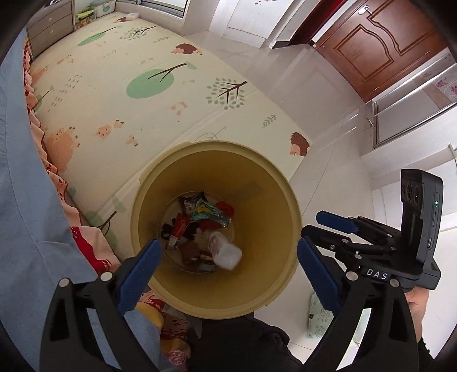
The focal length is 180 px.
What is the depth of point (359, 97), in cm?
142.3
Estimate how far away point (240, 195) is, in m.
0.445
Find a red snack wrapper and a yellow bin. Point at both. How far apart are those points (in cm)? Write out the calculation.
Red snack wrapper: pixel (221, 205), depth ~ 50.9 cm
Yellow bin: pixel (229, 171), depth ~ 36.9 cm
Offset across the image ~ 8.7 cm
Depth offset = 50.9 - 36.9 = 14.0 cm
Total distance = sqrt(offset across the image**2 + depth offset**2) = sqrt(8.7**2 + 14.0**2) = 16.5 cm
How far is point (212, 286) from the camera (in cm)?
34.3
